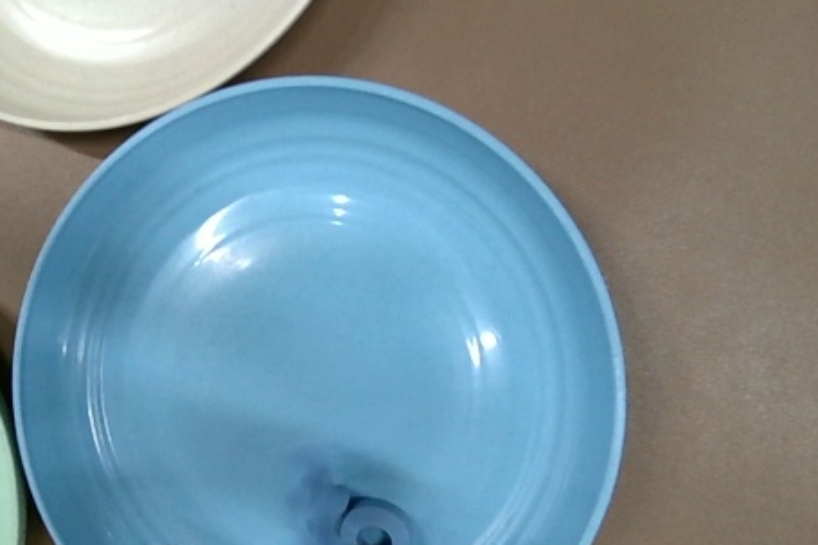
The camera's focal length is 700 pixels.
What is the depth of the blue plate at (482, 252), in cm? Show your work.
True size ≈ 19.5 cm
Edge pixels: (27, 480), (606, 291)
Apparent size = sqrt((606 - 27)^2 + (480 - 291)^2) = 609 px
Distance from the camera = focal length * true size / apparent size = 700 * 19.5 / 609 = 22.4 cm
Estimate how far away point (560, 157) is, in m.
0.22
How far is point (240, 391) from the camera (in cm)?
24.2
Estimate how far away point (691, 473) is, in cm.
21.5
